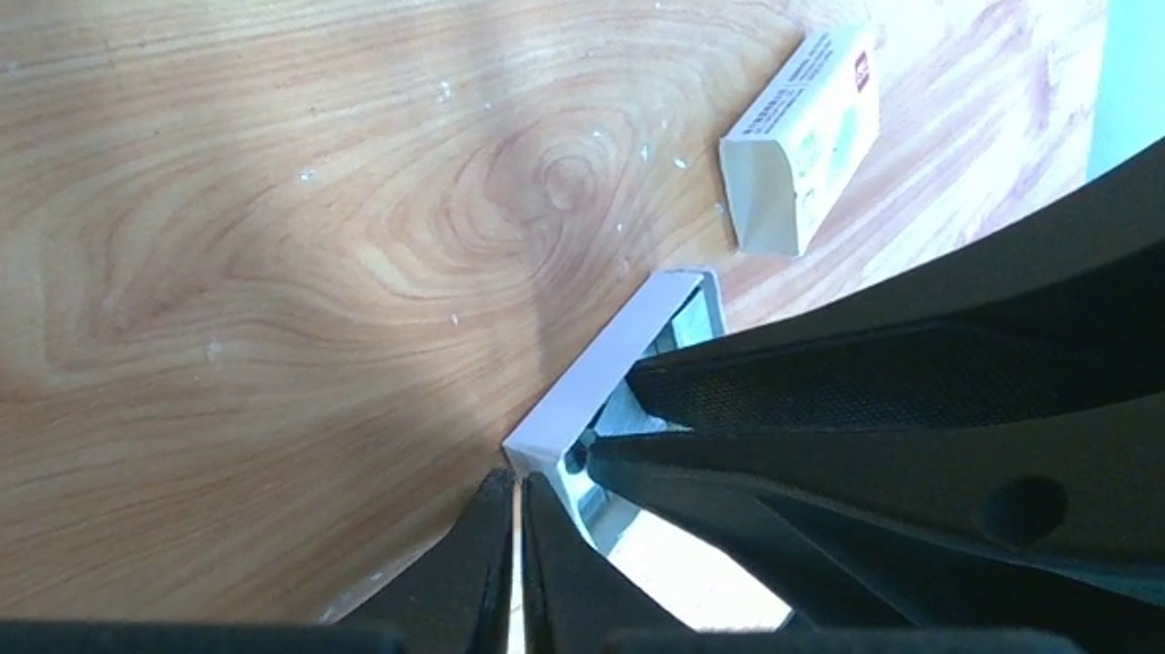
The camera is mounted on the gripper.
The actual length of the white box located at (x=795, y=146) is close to 60 mm.
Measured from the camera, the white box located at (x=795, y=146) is 184 mm away.
